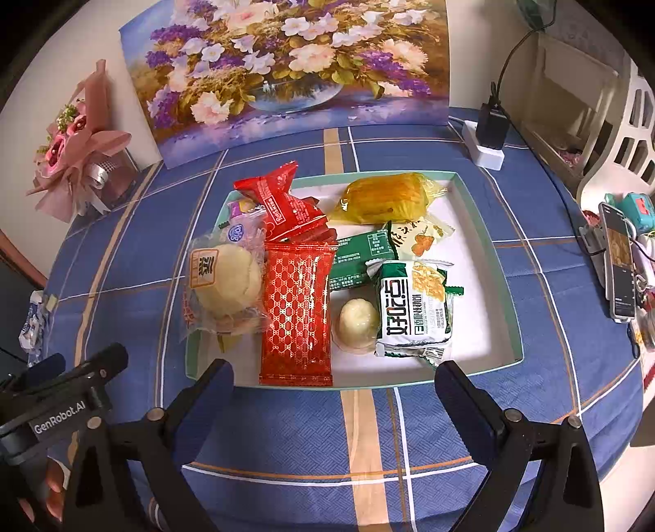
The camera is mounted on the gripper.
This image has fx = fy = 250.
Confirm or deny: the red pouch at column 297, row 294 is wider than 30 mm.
yes

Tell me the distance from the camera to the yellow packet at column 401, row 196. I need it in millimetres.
approx. 210 mm

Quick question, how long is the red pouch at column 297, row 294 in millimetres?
approx. 112 mm

